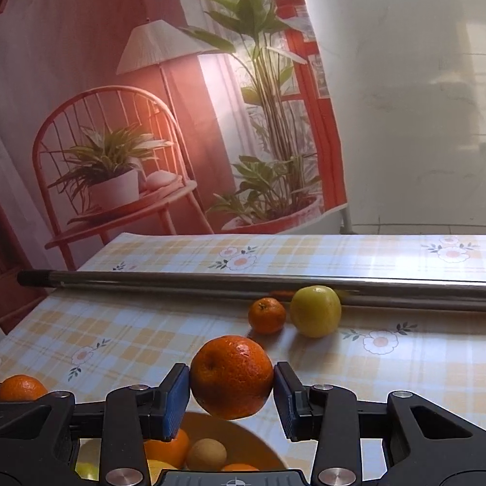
Which horizontal direction must the bigger yellow-green fruit at <316, 309> itself travel to be centred in the picture?
Answer:
left
Is the bigger yellow-green fruit at <316, 309> narrow enough for the fingers, given they open to 100 mm? Write 1 for yes and 0 for no.
Answer:
1
answer left or right: which way must the long metal pole at <357, 291> move to be horizontally centred in the image?
Answer:
left
